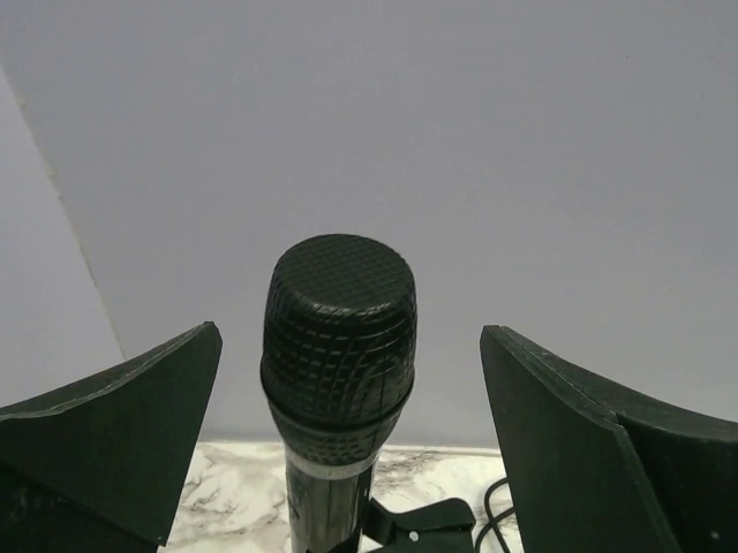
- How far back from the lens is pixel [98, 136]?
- 0.348m.
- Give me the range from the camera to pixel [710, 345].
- 0.485m.
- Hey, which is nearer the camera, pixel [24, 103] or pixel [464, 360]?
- Pixel [24, 103].
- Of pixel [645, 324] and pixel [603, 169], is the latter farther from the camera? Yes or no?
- No.
